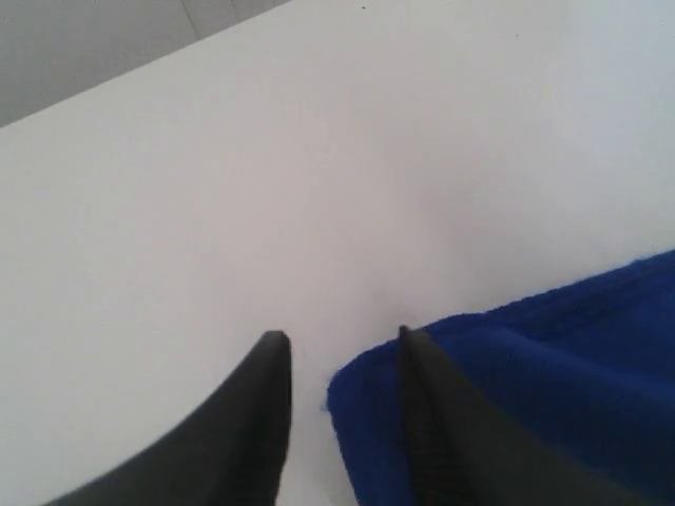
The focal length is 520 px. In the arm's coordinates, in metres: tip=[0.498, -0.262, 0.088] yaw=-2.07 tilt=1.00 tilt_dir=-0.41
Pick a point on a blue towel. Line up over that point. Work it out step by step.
Blue towel: at (575, 358)
Where the gripper would land: (367, 444)
Error right in the image ≈ 0.070 m
Error up in the image ≈ 0.024 m
Image right, in the arm's axes = (cos(yaw), sin(yaw)) = (cos(-2.07), sin(-2.07)) = (-0.479, -0.878)
Image up, in the arm's axes = (-sin(yaw), cos(yaw)) = (0.878, -0.479)
Move = error right × image right + error up × image up = 0.070 × (-0.479, -0.878) + 0.024 × (0.878, -0.479) = (-0.012, -0.073) m
Target = tip + move = (0.498, -0.262) + (-0.012, -0.073) = (0.486, -0.335) m
Length of the move = √((-0.012)² + (-0.073)²) = 0.074 m
Lined up to begin with (within 0.02 m)? 0.074 ≥ 0.02, so no
